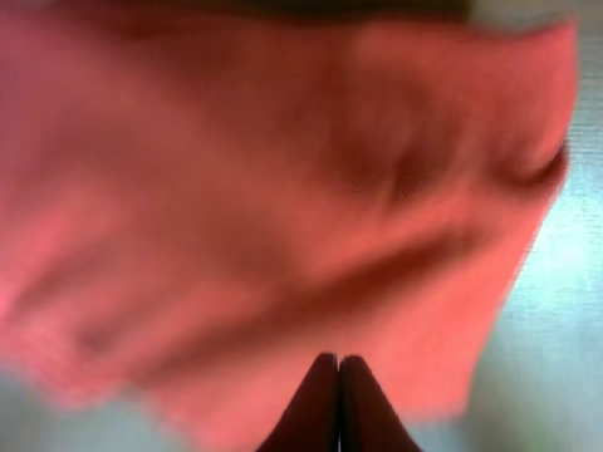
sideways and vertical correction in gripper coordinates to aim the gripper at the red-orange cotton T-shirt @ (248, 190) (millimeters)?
left by 31 mm, up by 24 mm
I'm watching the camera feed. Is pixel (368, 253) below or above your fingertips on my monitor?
above
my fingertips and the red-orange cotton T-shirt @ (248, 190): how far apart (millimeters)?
about 72 mm
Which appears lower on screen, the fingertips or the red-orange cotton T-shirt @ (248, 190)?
the fingertips
